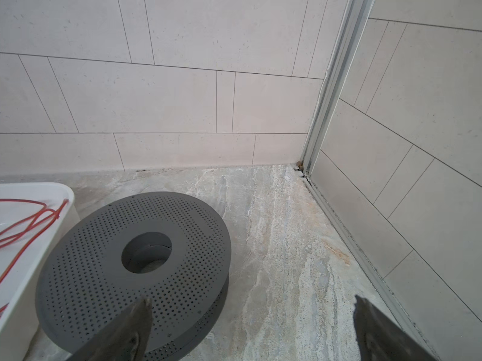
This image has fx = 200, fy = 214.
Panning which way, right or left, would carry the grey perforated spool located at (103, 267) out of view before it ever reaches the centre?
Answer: right
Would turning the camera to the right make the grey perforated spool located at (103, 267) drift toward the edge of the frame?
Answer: yes
